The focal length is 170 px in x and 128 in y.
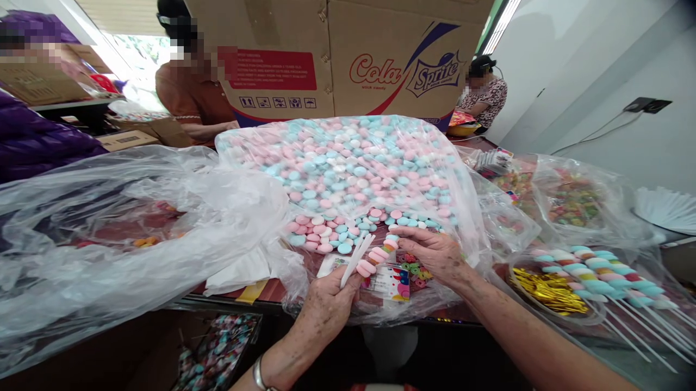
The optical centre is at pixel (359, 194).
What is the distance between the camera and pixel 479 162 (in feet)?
1.732

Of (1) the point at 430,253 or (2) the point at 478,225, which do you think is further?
(2) the point at 478,225

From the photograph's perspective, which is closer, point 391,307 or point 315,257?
point 391,307

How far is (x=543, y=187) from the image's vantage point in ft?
1.473

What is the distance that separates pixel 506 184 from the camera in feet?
1.694

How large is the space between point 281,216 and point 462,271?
10.62 inches

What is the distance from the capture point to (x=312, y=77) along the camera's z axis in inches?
16.96

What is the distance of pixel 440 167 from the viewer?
389 millimetres

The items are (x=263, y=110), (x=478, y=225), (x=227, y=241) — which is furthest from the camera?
(x=263, y=110)

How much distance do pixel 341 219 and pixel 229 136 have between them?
0.305 m

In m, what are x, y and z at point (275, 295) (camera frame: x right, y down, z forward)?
(-0.134, 0.215, 0.273)

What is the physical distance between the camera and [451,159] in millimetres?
394

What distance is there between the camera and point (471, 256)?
29.8cm

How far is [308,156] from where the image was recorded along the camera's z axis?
34.4cm

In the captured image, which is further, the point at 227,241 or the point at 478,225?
the point at 478,225

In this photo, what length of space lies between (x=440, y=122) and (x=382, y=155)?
0.388m

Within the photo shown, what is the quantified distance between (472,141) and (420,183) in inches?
35.67

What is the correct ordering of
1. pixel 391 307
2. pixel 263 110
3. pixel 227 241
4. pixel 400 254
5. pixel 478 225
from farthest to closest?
1. pixel 263 110
2. pixel 400 254
3. pixel 478 225
4. pixel 391 307
5. pixel 227 241

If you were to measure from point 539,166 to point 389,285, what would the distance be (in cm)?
57.3

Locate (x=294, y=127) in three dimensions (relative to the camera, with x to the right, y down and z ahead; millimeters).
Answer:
(-134, -185, 356)

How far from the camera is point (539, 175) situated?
458mm

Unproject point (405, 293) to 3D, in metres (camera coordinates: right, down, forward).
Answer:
(0.075, 0.209, 0.273)

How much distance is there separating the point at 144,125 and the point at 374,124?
5.690 ft
